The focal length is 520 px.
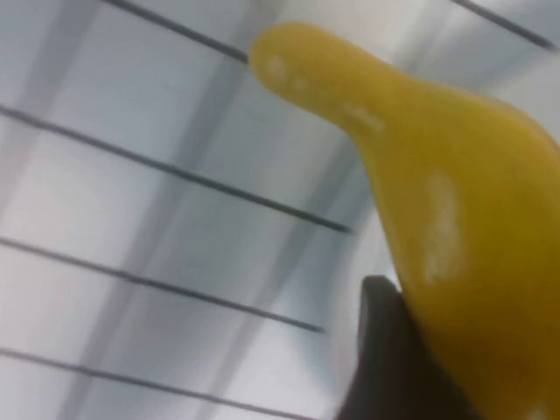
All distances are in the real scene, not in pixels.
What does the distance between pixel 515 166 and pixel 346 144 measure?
0.087 m

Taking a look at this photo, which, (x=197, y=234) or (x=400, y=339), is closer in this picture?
(x=400, y=339)

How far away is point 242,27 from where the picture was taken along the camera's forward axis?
0.158 meters

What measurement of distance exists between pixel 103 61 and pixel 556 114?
0.148 meters

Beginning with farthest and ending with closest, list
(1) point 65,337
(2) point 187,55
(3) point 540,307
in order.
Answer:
1. (1) point 65,337
2. (2) point 187,55
3. (3) point 540,307

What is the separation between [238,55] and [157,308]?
90 millimetres

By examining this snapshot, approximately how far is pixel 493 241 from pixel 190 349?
13.2cm

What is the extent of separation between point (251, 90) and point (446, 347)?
4.06 inches

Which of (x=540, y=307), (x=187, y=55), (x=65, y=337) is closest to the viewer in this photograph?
(x=540, y=307)

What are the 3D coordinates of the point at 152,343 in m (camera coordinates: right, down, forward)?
(-0.043, 0.046, 0.189)

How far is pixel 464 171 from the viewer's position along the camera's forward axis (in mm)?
91

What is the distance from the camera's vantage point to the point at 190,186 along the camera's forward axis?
0.171 meters

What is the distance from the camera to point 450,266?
0.089 metres

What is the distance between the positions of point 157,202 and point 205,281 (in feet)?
0.109

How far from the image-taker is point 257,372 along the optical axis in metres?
0.201

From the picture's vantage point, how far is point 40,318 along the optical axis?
17.8cm

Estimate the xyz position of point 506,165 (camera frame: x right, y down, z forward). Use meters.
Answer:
(0.040, -0.008, 0.090)

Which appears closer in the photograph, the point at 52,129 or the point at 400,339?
the point at 400,339

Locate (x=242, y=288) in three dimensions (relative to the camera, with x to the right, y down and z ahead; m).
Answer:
(-0.011, 0.026, 0.187)

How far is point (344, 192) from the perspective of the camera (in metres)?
0.180

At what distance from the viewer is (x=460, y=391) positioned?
72 mm

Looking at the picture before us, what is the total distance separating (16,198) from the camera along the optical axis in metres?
0.162
